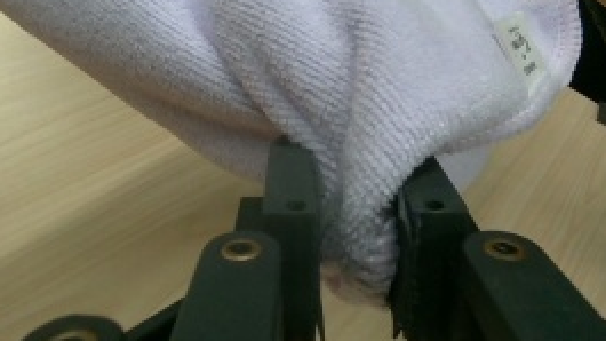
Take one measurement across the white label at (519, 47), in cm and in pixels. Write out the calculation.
Actual span ~ 1.8 cm
Edge pixels: (506, 19), (536, 84)
Span in the image = sqrt((536 - 506)**2 + (84 - 19)**2) = 72 px
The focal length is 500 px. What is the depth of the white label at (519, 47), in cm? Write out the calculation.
Distance = focal length * actual span / span in the image = 500 * 1.8 / 72 = 12.5 cm
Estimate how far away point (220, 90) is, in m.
0.101
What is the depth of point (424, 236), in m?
0.079
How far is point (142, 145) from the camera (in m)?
0.328
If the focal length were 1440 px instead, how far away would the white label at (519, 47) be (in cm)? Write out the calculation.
Distance = focal length * actual span / span in the image = 1440 * 1.8 / 72 = 36.0 cm
